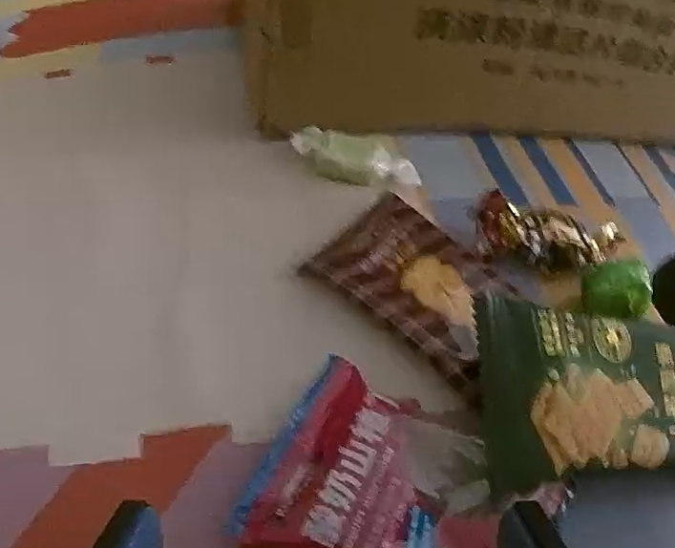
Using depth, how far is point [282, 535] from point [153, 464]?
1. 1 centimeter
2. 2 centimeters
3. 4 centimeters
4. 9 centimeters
3
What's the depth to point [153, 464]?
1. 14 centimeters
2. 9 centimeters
1
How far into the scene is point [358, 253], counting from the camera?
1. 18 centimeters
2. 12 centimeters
1
